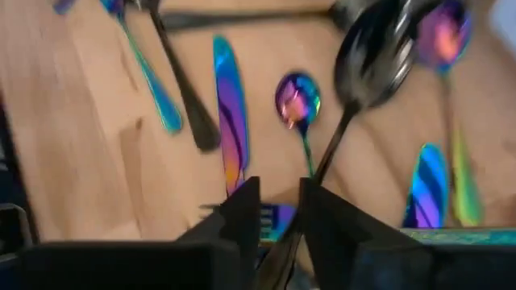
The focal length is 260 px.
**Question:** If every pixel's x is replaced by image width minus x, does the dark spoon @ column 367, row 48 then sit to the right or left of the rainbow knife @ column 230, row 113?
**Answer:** left

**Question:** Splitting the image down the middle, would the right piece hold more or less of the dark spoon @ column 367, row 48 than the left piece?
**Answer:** more

